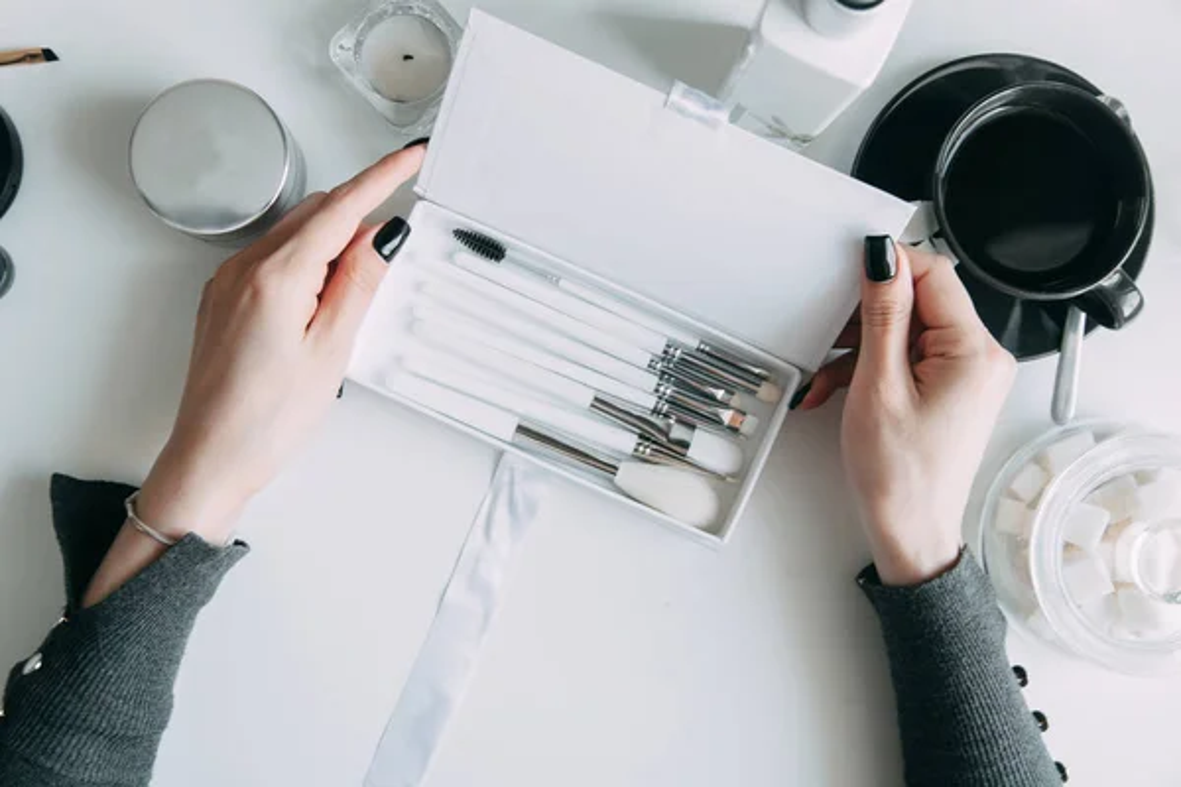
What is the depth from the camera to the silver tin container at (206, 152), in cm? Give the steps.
Opposite edges: (128, 162), (304, 162)
Real size across the view ≈ 9.6 cm
Size in the image = 304 - 128 = 176 px
Focal length ≈ 930 px
Depth = focal length · real size / size in the image = 930 · 9.6 / 176 = 50.7 cm
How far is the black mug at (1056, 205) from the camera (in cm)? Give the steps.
Opposite edges: (1045, 82), (1047, 303)
Real size across the view ≈ 12.1 cm
Size in the image = √((1047 - 1045)² + (303 - 82)²) = 221 px
Depth = focal length · real size / size in the image = 930 · 12.1 / 221 = 50.9 cm
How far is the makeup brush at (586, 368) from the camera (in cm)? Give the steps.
Opposite edges: (428, 290), (757, 425)
Real size across the view ≈ 20.0 cm
Size in the image = √((757 - 428)² + (425 - 290)²) = 356 px
Depth = focal length · real size / size in the image = 930 · 20.0 / 356 = 52.2 cm
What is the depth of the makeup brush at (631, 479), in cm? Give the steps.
Opposite edges: (385, 376), (717, 510)
Real size across the view ≈ 20.0 cm
Size in the image = √((717 - 385)² + (510 - 376)²) = 358 px
Depth = focal length · real size / size in the image = 930 · 20.0 / 358 = 52.0 cm
